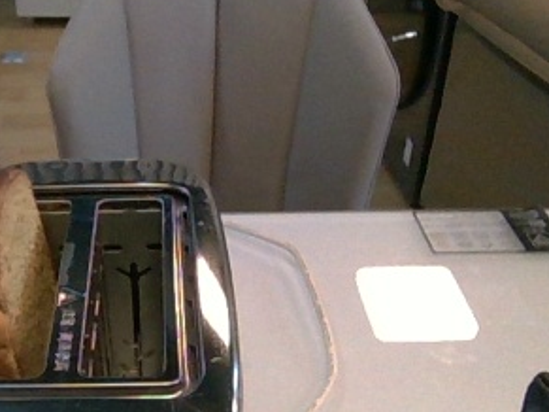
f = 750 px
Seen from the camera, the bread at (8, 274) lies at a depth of 13 in.
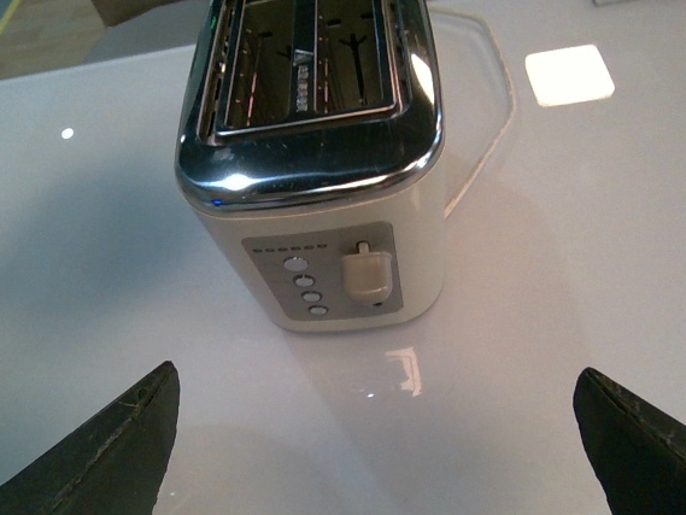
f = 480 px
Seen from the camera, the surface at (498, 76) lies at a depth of 21 in.
